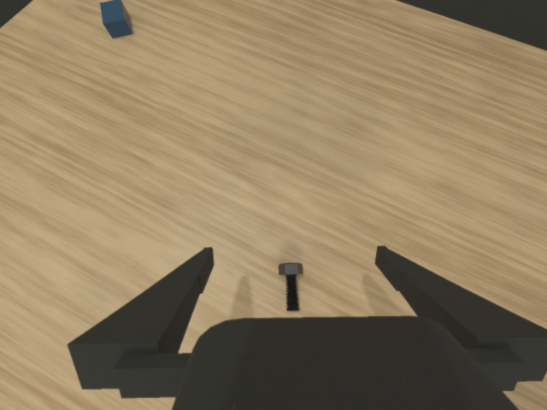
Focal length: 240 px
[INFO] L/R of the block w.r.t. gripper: Left.
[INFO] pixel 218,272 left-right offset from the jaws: Left 63 mm.
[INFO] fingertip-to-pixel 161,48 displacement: Left 150 mm, up 173 mm and forward 213 mm.
